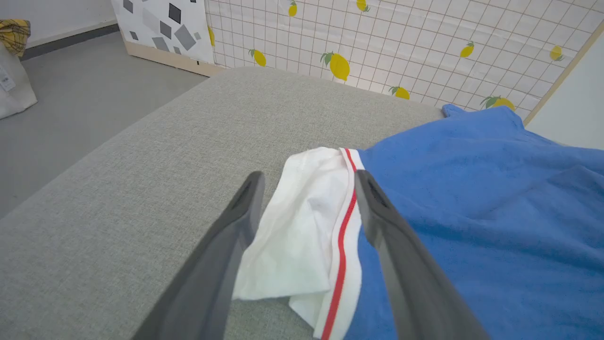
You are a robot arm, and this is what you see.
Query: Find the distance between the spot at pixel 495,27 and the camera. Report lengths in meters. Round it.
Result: 0.64 meters.
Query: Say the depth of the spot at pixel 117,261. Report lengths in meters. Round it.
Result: 0.16 meters.
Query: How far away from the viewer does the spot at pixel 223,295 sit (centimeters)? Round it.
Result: 6 centimeters.
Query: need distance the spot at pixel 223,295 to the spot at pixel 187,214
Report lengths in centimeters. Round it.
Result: 14 centimeters.
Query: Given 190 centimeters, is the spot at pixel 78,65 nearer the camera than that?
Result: Yes.
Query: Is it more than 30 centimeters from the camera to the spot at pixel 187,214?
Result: No.
